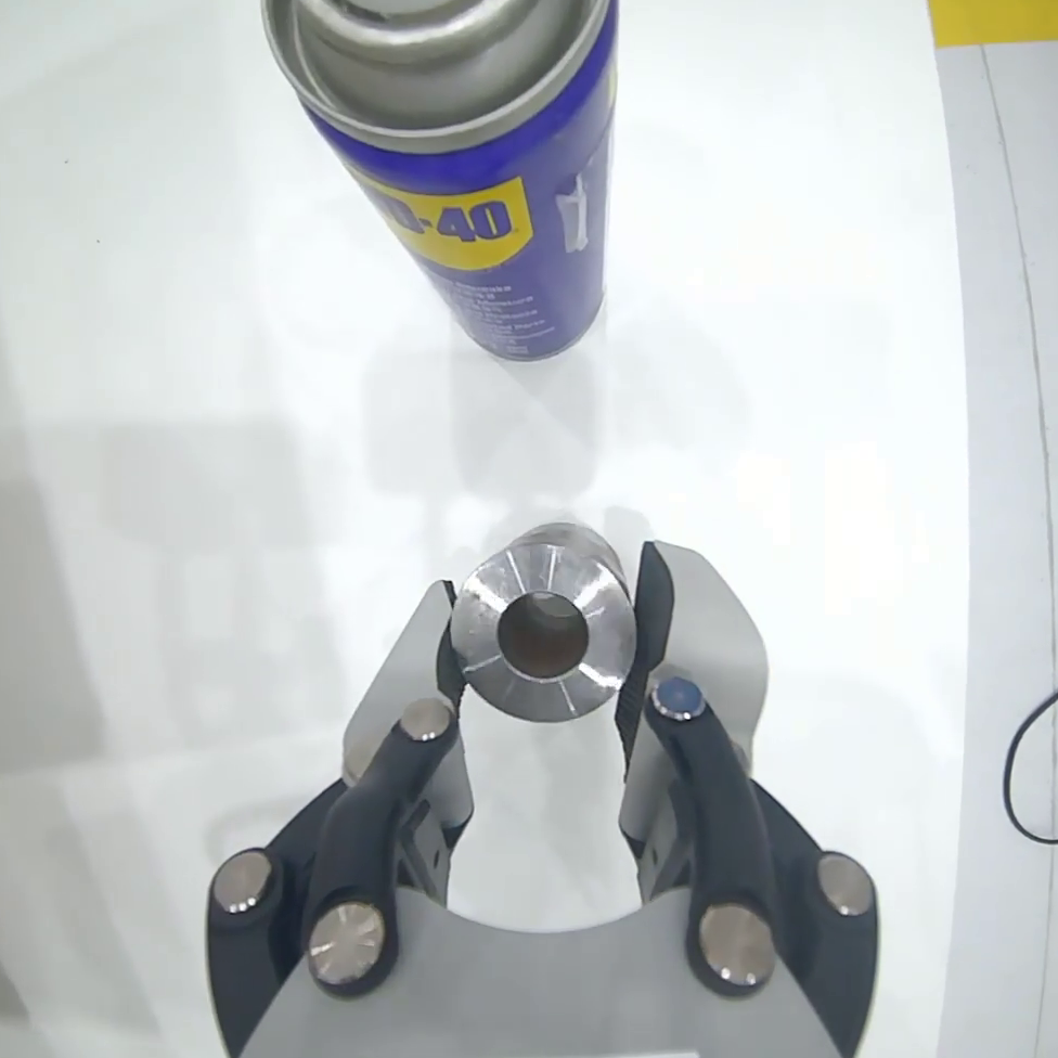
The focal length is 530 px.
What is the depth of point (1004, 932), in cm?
77.2
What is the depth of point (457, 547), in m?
0.16
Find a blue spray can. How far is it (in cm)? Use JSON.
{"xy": [478, 175], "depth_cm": 6.6}
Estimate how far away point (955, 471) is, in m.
0.15
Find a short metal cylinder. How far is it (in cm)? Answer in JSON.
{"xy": [549, 639], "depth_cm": 10.3}
